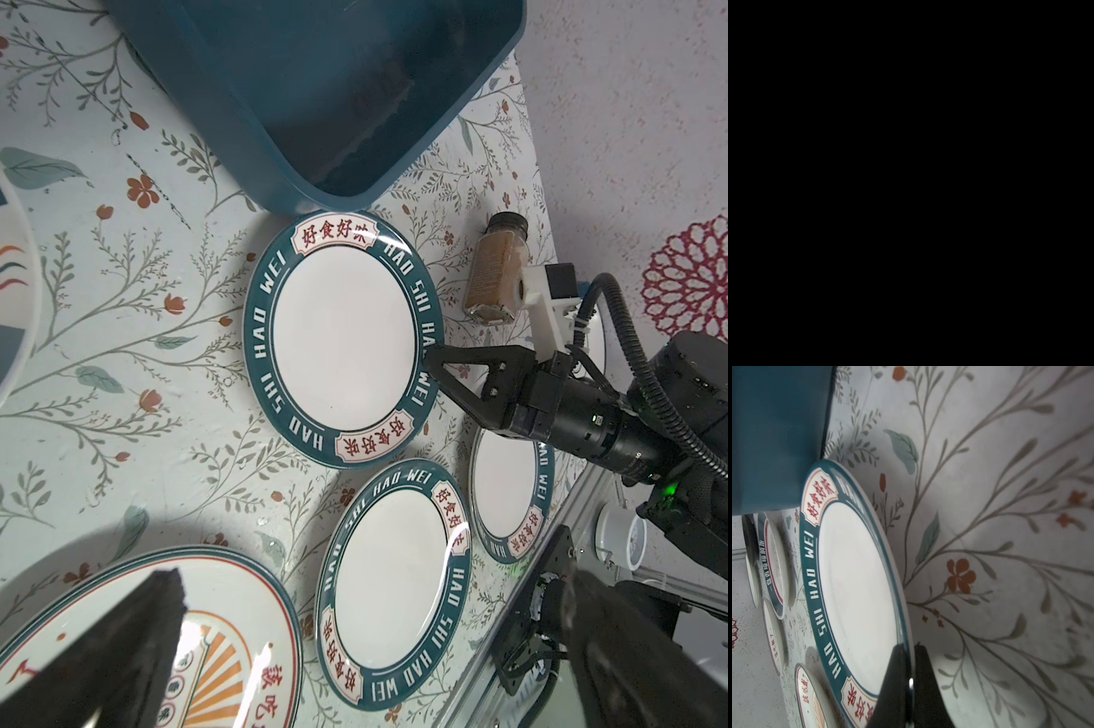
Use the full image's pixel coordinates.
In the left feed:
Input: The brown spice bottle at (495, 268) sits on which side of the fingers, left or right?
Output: right
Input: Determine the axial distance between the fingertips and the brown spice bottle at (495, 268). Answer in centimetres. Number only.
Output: 34.3
